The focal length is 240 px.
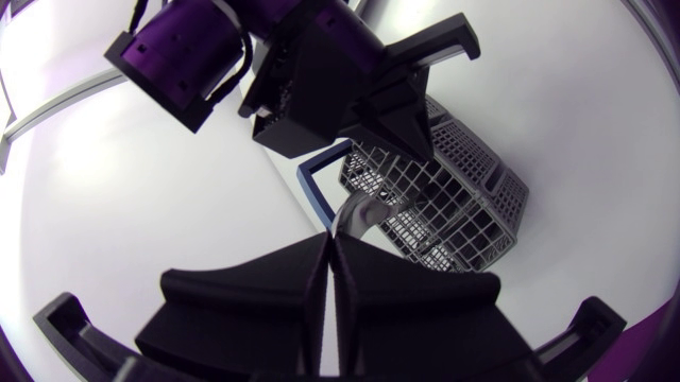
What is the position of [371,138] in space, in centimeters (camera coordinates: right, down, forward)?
(3.1, -2.6, 18.0)

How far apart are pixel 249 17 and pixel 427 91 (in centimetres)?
28.3

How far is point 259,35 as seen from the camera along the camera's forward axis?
11.9 centimetres

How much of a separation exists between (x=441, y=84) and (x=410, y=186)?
0.160m

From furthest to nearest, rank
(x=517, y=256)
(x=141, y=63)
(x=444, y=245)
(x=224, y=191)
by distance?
1. (x=224, y=191)
2. (x=517, y=256)
3. (x=444, y=245)
4. (x=141, y=63)

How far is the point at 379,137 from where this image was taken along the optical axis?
0.174 meters

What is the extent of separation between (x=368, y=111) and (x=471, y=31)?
3.55 inches

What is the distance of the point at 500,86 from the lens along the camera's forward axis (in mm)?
229

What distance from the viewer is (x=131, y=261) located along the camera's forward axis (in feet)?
1.639

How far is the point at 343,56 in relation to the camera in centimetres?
11.7

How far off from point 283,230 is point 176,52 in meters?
0.708

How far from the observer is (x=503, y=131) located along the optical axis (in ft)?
0.812

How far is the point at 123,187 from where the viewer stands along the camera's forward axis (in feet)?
1.991

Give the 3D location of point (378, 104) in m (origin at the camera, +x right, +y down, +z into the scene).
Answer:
(0.032, -0.045, 0.151)

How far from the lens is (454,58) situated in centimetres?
26.5

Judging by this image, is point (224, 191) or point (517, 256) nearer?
point (517, 256)

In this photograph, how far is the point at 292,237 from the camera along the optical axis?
0.744 metres

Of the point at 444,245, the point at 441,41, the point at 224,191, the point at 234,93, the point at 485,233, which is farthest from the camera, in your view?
the point at 234,93

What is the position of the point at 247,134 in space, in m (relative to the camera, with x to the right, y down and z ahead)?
(-0.332, -0.155, 0.917)

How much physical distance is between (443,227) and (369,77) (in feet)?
0.592

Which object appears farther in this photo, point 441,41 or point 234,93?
point 234,93

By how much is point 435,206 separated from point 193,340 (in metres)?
0.246

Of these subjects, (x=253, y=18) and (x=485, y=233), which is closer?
(x=253, y=18)
